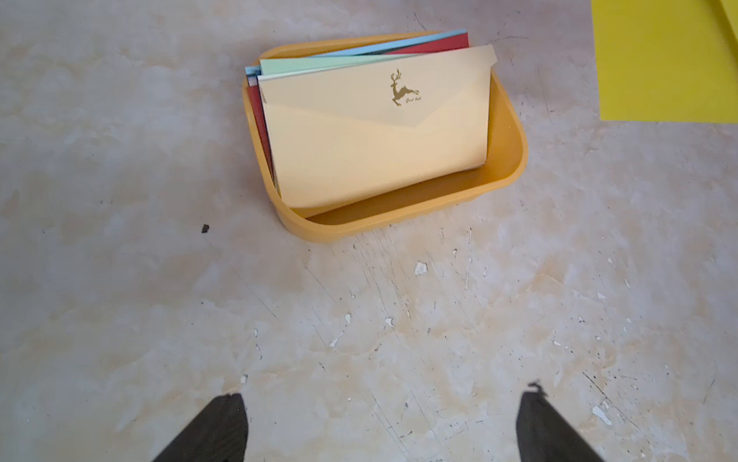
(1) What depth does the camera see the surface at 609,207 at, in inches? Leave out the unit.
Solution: 17.5
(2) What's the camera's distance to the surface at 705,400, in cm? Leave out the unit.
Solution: 39.5
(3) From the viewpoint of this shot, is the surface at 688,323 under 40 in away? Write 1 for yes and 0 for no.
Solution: 1
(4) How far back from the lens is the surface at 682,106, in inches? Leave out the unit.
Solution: 8.9
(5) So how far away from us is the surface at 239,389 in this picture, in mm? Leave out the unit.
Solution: 294
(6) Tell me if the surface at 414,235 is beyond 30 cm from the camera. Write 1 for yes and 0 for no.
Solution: 1
